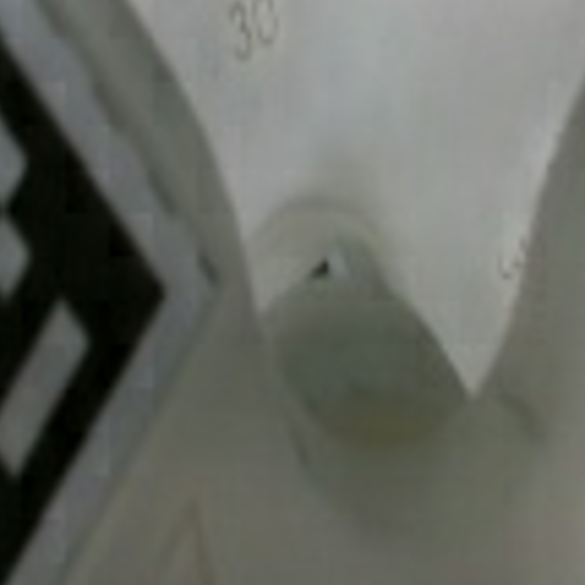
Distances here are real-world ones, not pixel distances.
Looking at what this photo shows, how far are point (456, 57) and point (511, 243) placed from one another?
0.02m

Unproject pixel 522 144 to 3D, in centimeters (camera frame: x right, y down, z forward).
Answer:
(4.0, -1.5, 14.9)

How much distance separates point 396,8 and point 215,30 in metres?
0.04

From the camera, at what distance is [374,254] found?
155mm

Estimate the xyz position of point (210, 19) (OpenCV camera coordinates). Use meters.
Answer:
(-0.016, -0.030, 0.171)

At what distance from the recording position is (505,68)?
148 mm

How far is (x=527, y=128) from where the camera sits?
149 mm

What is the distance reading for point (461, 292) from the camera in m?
0.15

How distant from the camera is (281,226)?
6.41 inches

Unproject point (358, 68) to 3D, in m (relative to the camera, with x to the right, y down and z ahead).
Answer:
(0.013, -0.025, 0.173)

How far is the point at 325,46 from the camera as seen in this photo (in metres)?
0.17

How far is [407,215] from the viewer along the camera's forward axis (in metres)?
0.15

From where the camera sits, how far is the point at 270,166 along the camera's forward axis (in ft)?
0.55

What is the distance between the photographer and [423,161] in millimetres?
155
